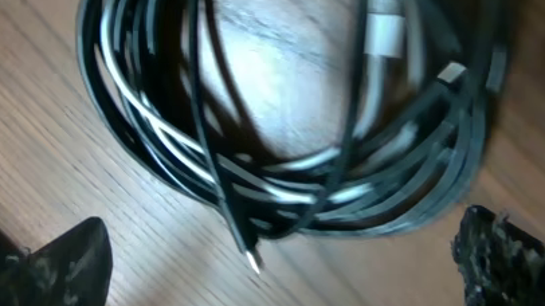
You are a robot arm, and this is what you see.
What's the end-effector-frame vertical offset between the gripper's line and the coil near (478, 61), in cm? Round it. Positive means up.
Answer:
3
The coil near (478, 61) - right of the hand or not? (yes/no)
Answer:
yes
From the camera, how far is the coil near (478, 61), in cm? Round it.
Answer:
13
